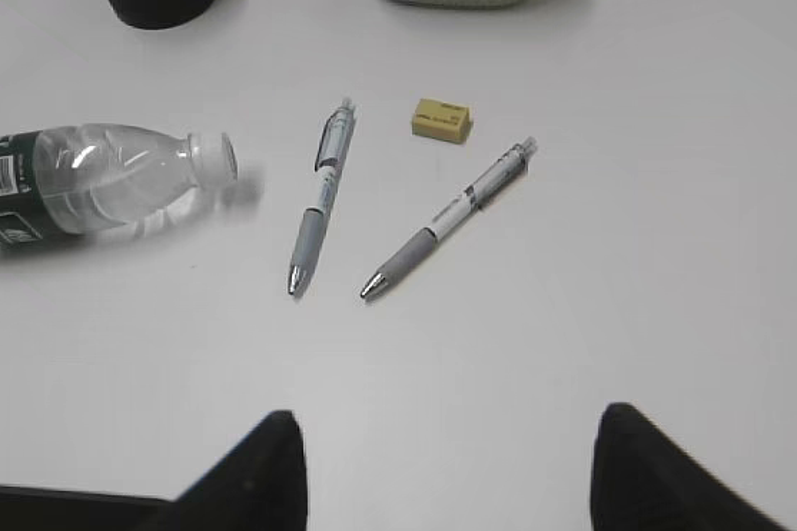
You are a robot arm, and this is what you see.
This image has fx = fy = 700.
[INFO] the eraser @ (441, 120) up/down from approach axis (gripper frame): up by 0.003 m
[INFO] depth to the bottle @ (87, 178): 0.375 m
[INFO] estimated depth of the eraser @ (441, 120): 0.431 m
[INFO] L/R of the bottle @ (87, 178) w.r.t. gripper: left
